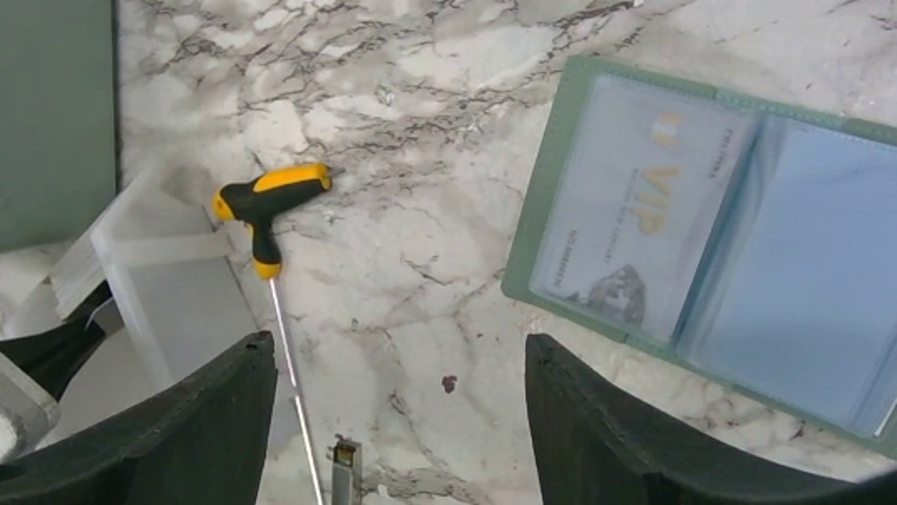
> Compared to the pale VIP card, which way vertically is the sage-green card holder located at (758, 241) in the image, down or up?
down
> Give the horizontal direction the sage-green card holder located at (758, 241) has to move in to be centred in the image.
left
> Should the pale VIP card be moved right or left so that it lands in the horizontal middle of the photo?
left
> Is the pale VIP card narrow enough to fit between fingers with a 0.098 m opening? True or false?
true
